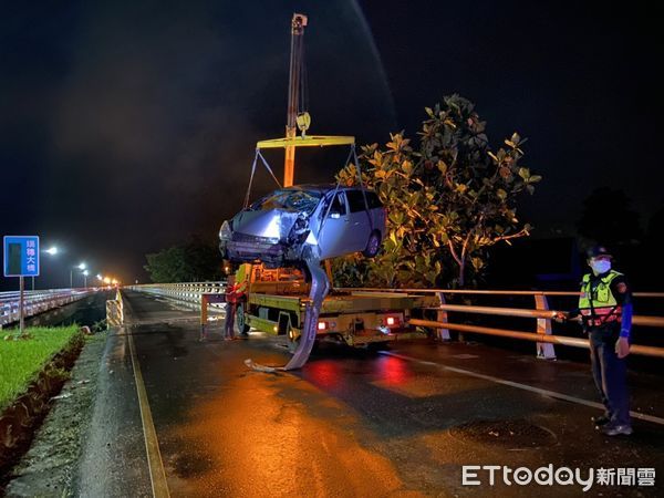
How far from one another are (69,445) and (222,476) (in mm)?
2078

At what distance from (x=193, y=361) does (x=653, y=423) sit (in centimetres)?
759

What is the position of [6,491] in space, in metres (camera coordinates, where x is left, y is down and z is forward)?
(2.60, 1.93, 4.39)

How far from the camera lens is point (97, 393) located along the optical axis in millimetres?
7809

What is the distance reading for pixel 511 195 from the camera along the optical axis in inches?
625

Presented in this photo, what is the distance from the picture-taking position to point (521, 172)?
1520 cm

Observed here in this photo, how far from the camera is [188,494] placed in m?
4.08

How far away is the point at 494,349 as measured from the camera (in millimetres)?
10797

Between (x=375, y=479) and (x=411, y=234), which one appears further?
(x=411, y=234)

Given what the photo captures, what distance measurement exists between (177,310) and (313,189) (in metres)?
19.4

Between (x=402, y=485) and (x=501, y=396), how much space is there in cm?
297

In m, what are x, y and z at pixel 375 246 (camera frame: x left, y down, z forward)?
(-0.97, -0.06, 12.28)

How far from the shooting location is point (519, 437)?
5078mm

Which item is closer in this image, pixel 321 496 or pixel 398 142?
pixel 321 496

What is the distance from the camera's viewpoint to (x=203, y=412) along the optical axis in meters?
6.45

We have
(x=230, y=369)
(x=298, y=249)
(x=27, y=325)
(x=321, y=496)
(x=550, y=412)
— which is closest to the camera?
(x=321, y=496)

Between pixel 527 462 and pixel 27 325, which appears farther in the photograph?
pixel 27 325

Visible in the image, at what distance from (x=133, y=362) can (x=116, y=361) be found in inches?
20.9

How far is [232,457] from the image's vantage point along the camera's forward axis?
15.8ft

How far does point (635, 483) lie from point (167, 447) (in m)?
3.93

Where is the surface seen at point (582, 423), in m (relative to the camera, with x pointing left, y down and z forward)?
(-2.47, 1.72, 5.43)

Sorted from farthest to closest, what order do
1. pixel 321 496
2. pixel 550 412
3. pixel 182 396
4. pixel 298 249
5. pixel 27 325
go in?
pixel 27 325 > pixel 298 249 > pixel 182 396 > pixel 550 412 > pixel 321 496

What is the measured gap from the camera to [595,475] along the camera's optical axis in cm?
417
